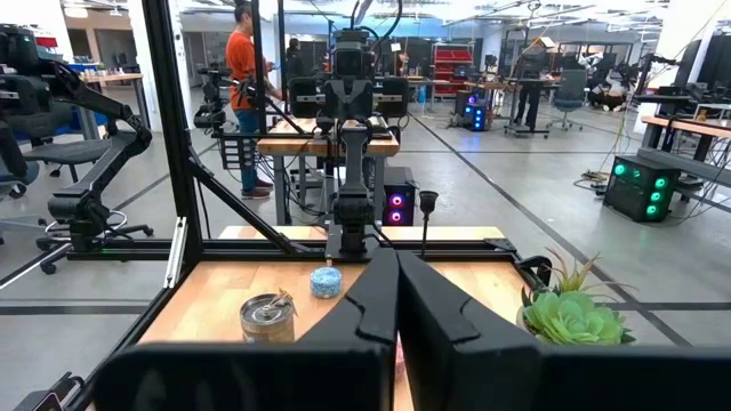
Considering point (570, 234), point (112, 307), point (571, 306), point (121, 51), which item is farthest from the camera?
point (121, 51)

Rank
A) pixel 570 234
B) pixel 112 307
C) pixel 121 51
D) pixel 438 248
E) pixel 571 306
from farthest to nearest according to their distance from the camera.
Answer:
pixel 121 51
pixel 570 234
pixel 112 307
pixel 438 248
pixel 571 306

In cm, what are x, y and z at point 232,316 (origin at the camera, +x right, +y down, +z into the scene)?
(-23.4, 20.4, 66.2)

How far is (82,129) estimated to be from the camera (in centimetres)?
338.1

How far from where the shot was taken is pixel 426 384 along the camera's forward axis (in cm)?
7.6

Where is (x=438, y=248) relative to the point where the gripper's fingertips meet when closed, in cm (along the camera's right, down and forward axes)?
(16.6, 8.9, 77.1)

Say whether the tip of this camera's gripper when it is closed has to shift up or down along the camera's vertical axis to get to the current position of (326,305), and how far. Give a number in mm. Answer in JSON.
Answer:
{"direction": "down", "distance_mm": 174}

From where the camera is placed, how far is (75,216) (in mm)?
793

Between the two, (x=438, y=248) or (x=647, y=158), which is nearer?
(x=438, y=248)

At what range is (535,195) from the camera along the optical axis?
369.5 cm

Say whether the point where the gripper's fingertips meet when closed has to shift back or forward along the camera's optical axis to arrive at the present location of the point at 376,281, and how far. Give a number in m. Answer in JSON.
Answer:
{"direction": "back", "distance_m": 0.026}

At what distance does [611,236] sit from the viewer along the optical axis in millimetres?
2856

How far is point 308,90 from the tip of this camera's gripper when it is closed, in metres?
0.550

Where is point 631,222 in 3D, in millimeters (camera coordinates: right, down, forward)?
(2277, 165, 3135)

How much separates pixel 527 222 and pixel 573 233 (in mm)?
355

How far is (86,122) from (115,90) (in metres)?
1.941

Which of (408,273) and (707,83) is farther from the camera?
(707,83)

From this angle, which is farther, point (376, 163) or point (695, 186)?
point (695, 186)

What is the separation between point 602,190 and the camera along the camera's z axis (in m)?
3.800

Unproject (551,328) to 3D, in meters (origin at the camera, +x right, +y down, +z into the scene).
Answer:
(0.210, 0.141, 0.414)

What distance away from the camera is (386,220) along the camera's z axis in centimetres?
254.6

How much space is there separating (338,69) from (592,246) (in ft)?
9.170

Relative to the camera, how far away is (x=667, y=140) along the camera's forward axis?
10.695ft

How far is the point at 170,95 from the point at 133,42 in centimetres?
561.1

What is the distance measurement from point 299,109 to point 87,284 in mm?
2222

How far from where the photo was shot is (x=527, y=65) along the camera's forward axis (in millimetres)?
5372

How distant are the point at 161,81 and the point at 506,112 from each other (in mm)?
6228
